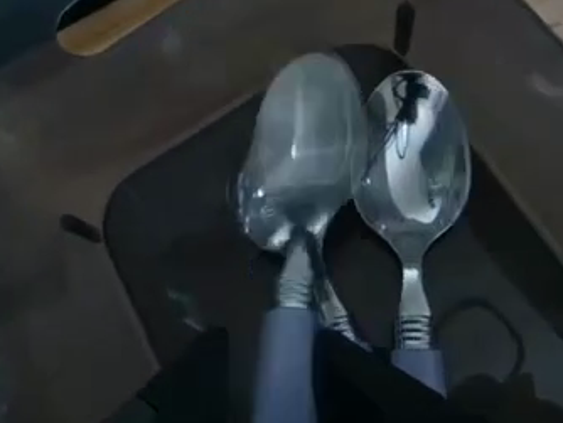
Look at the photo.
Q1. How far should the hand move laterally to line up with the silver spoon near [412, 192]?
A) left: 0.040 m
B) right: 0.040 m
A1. B)

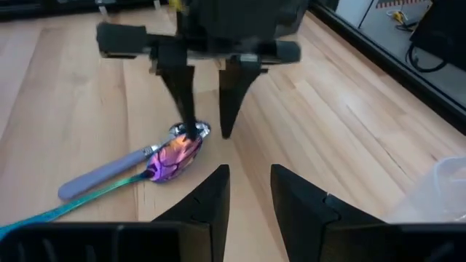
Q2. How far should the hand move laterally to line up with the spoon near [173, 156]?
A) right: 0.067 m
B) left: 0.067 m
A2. B)

